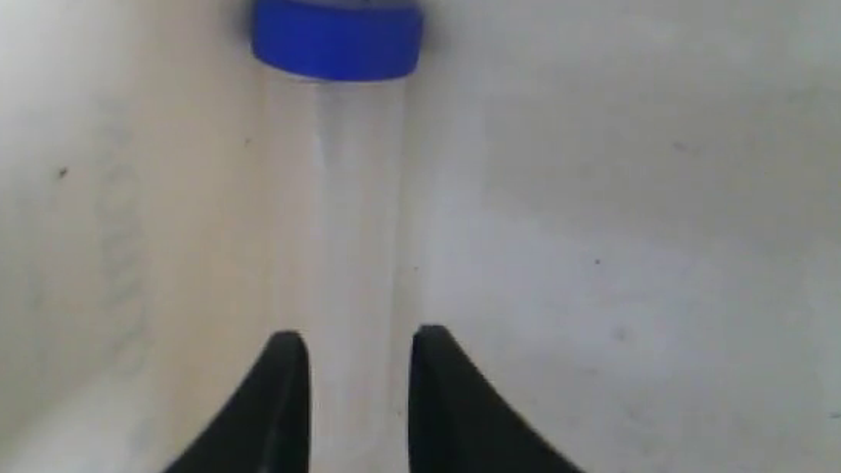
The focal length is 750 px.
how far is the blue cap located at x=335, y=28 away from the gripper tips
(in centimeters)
6.3 centimeters.

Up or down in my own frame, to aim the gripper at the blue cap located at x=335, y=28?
Up.

